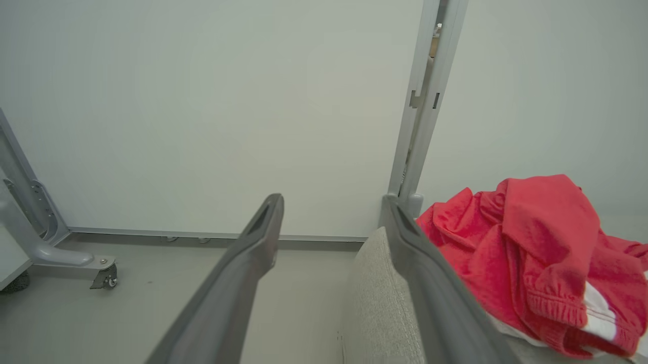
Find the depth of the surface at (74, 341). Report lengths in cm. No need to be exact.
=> 53 centimetres
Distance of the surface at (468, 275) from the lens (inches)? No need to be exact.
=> 9 inches
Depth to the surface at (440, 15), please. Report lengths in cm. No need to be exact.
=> 47 centimetres
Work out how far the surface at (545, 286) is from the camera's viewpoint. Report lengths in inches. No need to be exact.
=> 7 inches
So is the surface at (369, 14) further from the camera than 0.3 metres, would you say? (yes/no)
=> yes
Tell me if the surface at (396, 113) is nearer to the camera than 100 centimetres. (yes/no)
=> yes
